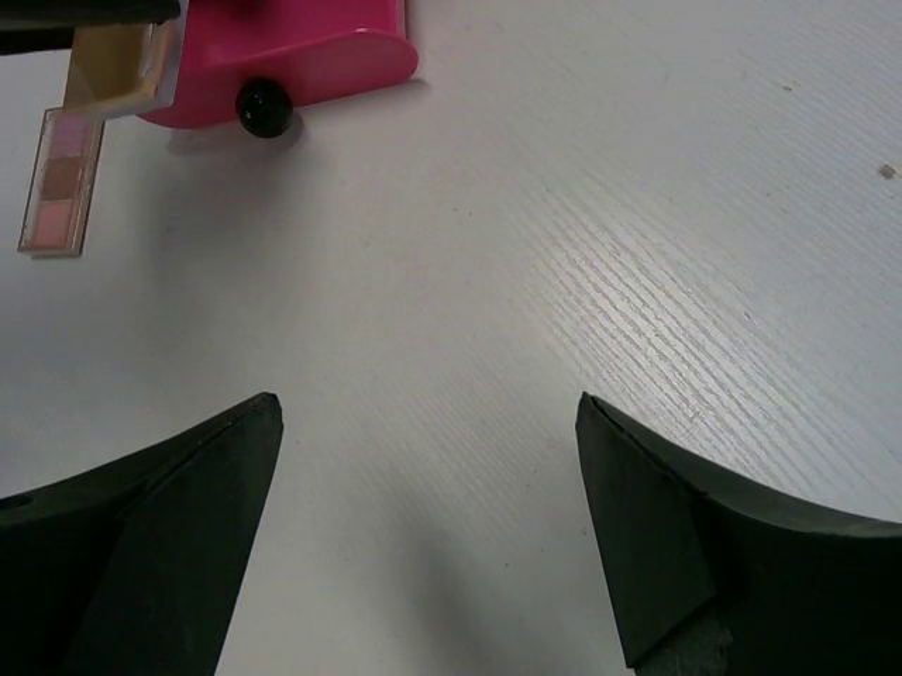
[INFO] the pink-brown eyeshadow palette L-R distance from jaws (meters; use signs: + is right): -0.258
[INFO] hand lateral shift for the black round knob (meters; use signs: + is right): -0.094
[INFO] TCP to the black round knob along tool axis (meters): 0.200
